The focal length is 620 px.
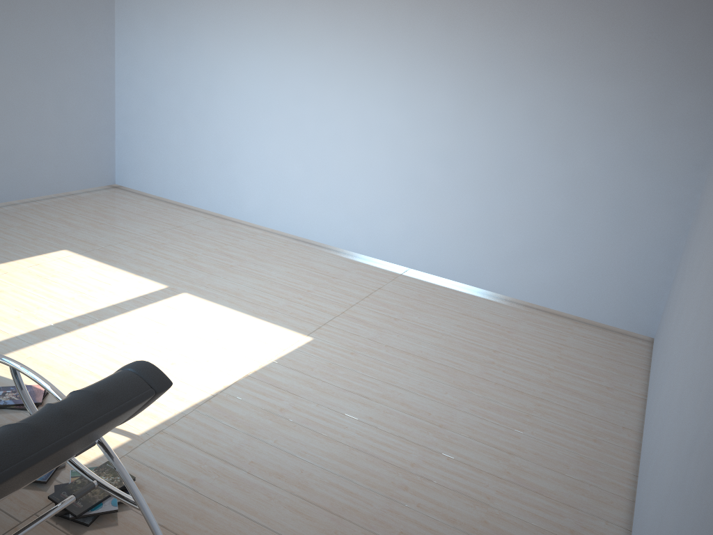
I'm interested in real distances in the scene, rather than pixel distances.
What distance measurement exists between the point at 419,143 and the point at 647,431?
3246mm

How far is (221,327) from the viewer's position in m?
4.50

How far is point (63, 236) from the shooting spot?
585 centimetres

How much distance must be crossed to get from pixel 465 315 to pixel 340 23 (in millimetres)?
2989

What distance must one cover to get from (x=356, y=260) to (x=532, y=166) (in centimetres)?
197

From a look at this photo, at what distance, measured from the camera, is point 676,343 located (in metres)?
3.44

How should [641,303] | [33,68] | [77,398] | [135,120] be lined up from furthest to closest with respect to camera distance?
[135,120] > [33,68] > [641,303] > [77,398]

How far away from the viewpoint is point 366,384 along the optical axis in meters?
4.01

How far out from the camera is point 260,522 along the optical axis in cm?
276

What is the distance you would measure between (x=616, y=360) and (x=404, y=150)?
2.64 m

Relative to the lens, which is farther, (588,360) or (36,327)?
(588,360)

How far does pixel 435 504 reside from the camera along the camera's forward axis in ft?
9.91

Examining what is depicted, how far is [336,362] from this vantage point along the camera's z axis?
423 cm

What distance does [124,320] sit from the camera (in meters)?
4.41

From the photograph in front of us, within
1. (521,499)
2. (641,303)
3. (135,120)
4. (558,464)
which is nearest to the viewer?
(521,499)

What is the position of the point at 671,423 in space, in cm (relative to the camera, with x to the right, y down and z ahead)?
(138, 68, 271)

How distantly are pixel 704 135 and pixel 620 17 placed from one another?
44.1 inches

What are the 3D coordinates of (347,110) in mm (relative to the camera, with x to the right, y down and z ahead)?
(-92, -1535, 6037)

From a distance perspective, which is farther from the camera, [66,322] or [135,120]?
[135,120]

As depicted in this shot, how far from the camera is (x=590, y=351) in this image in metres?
4.94

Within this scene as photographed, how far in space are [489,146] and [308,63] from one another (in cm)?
201

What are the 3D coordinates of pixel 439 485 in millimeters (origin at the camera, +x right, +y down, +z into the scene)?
(425, 1115, 3153)
